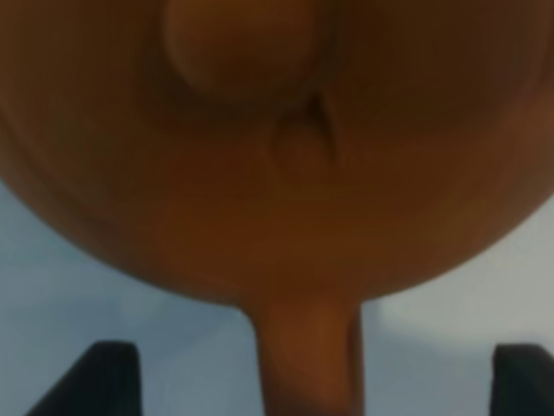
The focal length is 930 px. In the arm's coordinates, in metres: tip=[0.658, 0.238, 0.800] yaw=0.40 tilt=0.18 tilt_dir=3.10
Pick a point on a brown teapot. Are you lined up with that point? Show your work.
Brown teapot: at (260, 8)
Spot straight below the gripper: (324, 376)
Gap right in the picture ≈ -0.002 m
Gap up in the picture ≈ 0.053 m
Picture right, in the arm's axes = (cos(yaw), sin(yaw)) = (cos(0.40), sin(0.40)) = (0.921, 0.389)
Picture up, in the arm's axes = (-sin(yaw), cos(yaw)) = (-0.389, 0.921)
Move = gap right × picture right + gap up × picture up = -0.002 × (0.921, 0.389) + 0.053 × (-0.389, 0.921) = (-0.022, 0.048) m
Target = tip + move = (0.658, 0.238) + (-0.022, 0.048) = (0.636, 0.286) m
Distance to move = √((-0.022)² + 0.048²) = 0.053 m
Lined up (within 0.02 m)? 0.053 ≥ 0.02, so no
